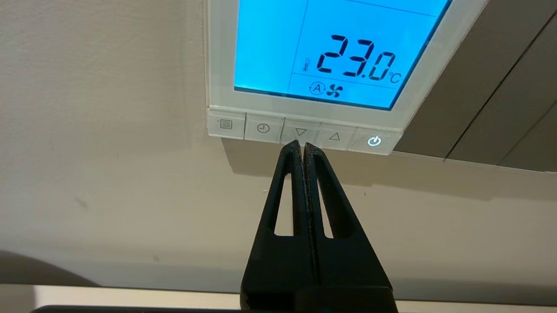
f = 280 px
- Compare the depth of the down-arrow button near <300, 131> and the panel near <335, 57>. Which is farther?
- The down-arrow button
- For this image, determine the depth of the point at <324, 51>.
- 96 millimetres
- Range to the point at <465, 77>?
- 107 millimetres
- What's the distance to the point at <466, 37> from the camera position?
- 97 millimetres
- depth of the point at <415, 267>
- 249 millimetres
